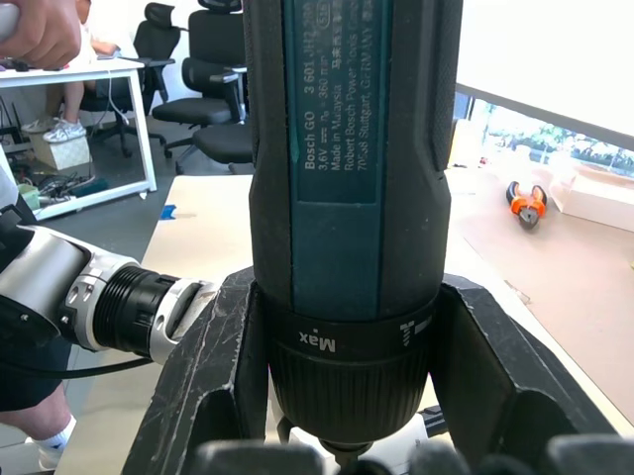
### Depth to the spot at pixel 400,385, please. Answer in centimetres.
7.8

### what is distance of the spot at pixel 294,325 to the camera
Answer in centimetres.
7.2

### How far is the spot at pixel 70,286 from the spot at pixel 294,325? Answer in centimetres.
24.0

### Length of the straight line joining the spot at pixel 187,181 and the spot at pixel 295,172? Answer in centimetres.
62.2

